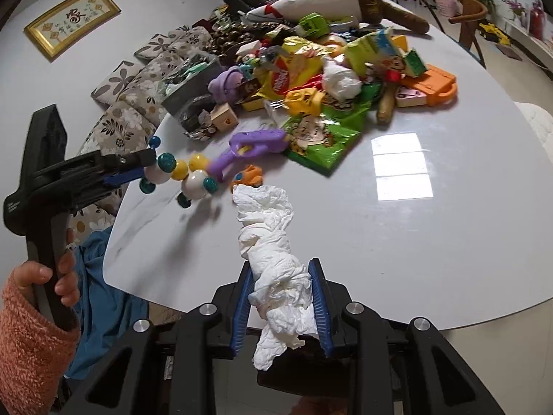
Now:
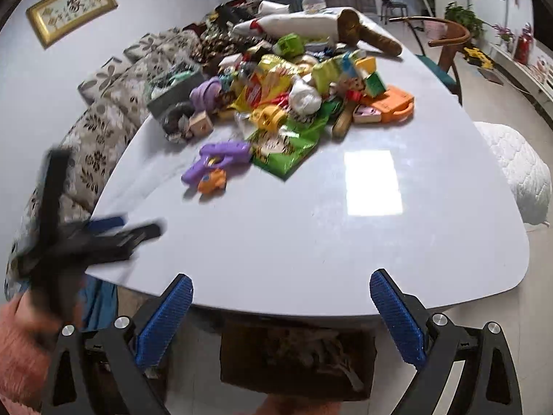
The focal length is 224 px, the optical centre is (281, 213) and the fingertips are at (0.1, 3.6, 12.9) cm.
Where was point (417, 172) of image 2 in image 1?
[471, 161]
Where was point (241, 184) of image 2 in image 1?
[279, 180]
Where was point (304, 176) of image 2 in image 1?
[350, 169]
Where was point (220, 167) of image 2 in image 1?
[252, 158]
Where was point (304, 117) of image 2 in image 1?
[343, 102]
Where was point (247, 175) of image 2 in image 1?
[284, 170]
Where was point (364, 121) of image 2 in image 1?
[408, 104]
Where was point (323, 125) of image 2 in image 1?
[365, 111]
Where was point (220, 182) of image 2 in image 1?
[255, 180]
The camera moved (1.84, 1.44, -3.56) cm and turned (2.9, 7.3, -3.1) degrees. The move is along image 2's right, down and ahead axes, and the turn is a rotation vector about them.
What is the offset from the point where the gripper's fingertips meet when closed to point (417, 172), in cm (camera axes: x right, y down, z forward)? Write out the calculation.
Same point in image 1: (471, 161)
Lens distortion: too large to triangulate
Depth by eye: about 23.2 cm
Right of the camera: about 16.4 cm
Down from the camera: about -5.0 cm
Offset = (right, down, depth) - fingertips = (16.4, -5.0, 23.2) - (0.1, 3.6, 12.9) = (16.3, -8.6, 10.3) cm
Between the fingers? no
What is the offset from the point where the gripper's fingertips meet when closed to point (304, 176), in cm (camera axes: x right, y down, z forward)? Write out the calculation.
Same point in image 1: (350, 169)
Lens distortion: too large to triangulate
Depth by eye: about 27.2 cm
Right of the camera = (x - centre x) * depth / focal length = (304 - 281) * 27.2 / 224 = 2.8 cm
Down from the camera = (y - centre y) * depth / focal length = (176 - 213) * 27.2 / 224 = -4.5 cm
Offset = (right, down, depth) - fingertips = (2.8, -4.5, 27.2) - (0.1, 3.6, 12.9) = (2.7, -8.1, 14.3) cm
Between the fingers? no
